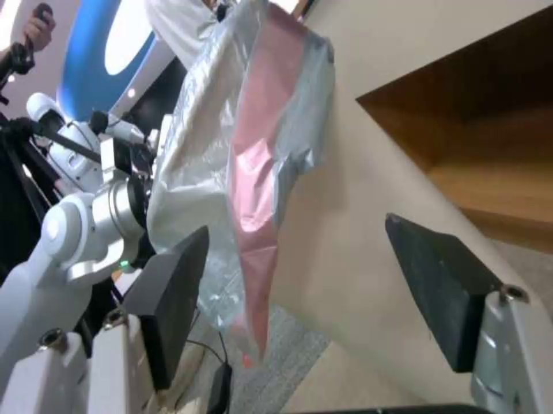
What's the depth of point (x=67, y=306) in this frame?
About 393 mm.

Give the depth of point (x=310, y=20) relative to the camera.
About 483 mm.

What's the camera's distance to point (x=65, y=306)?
About 391 mm.

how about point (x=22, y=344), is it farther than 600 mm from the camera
No.

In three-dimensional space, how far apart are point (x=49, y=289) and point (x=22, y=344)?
About 63 mm.

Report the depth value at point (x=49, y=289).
About 370 mm.

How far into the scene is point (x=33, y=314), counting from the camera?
About 365 mm.

